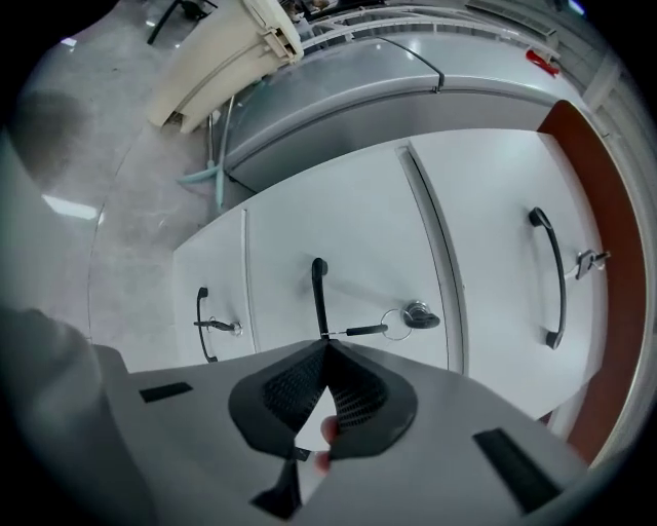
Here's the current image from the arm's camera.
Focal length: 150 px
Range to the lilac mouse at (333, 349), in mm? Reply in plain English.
I can't tell, because I don't see any lilac mouse.

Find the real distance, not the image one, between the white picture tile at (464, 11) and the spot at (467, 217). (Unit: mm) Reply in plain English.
I don't see any white picture tile in this image.

Compute the depth of the spot at (282, 302) in camera coordinates. (Unit: mm) Reply in plain English.
It's about 142 millimeters away.

Where in the image can you see a key?
(416, 315)

Please compare the spot at (285, 155) and the spot at (355, 235) and say which is nearer to the camera. Reply in plain English.
It looks like the spot at (355, 235) is nearer.

